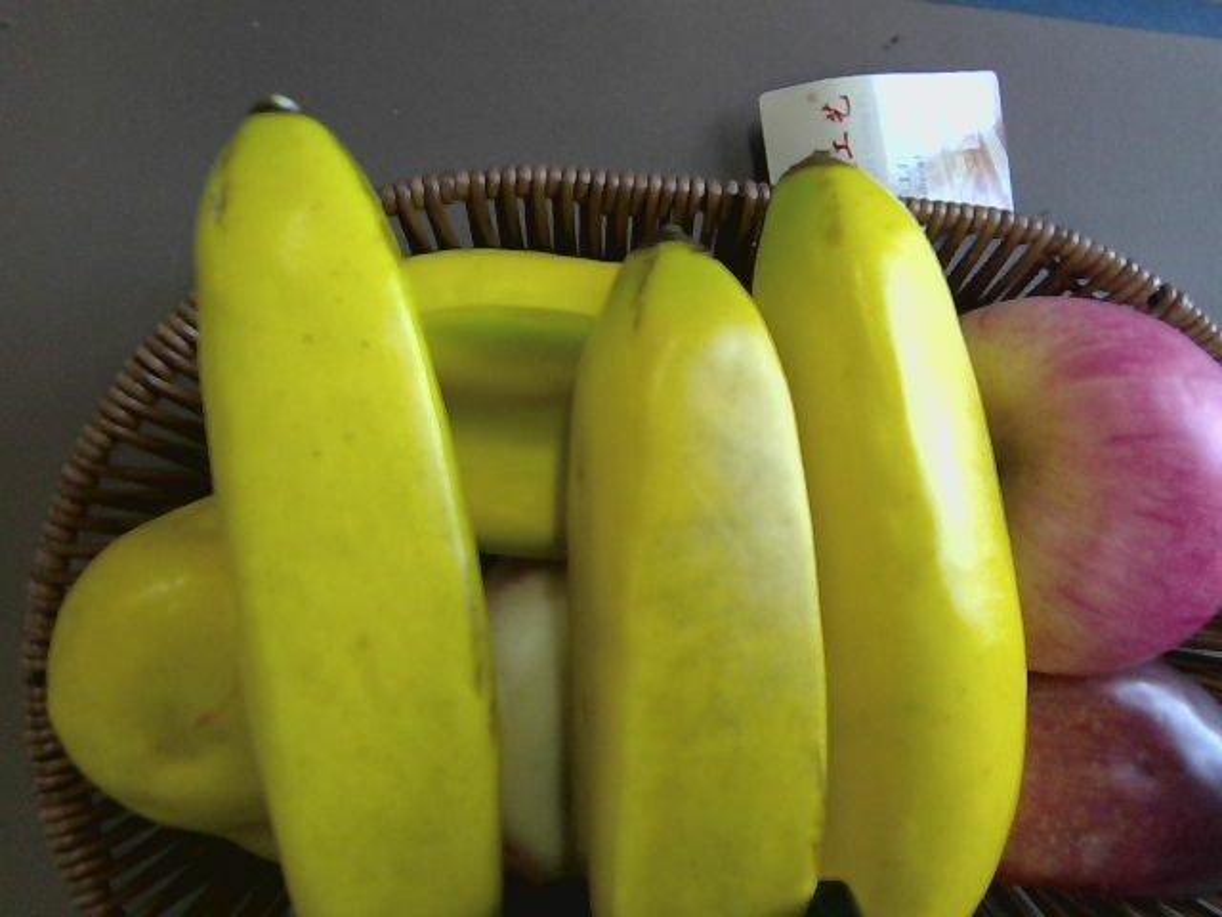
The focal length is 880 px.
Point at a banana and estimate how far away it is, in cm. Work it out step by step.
Location: (694, 612)
Edge pixels: (569, 580), (813, 575)
Size in pixels = √((813 − 569)² + (580 − 575)²) = 244 px
Real size ≈ 3.6 cm
Distance = focal length × real size / size in pixels = 880 × 3.6 / 244 = 13.0 cm
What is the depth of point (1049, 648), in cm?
18.1
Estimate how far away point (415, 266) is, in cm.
18.5
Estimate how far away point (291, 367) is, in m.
0.128
